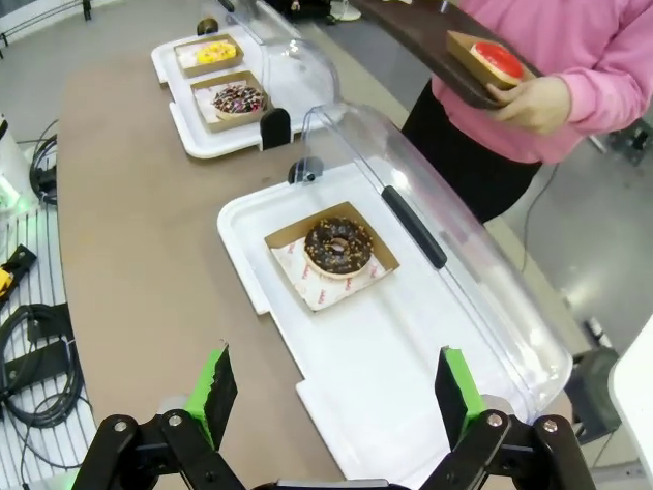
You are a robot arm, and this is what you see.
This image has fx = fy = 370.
Operator: Not the pixel distance, the real one: how far is the point at x=582, y=53 from the point at x=334, y=437?
Robot: 63.3 cm
Operator: The point at x=582, y=53 or the point at x=9, y=304, farther from camera?
Robot: The point at x=9, y=304
Operator: Need the closer of the point at x=150, y=249 and the point at x=95, y=338 to the camera.
Robot: The point at x=95, y=338
Operator: Estimate depth: the point at x=91, y=116.
Robot: 65.8 cm
Operator: what is distance of the point at x=471, y=285 to the camera
Robot: 31.6 cm
Operator: Would you say the point at x=334, y=437 sits under 30 cm away from the camera?
Robot: No
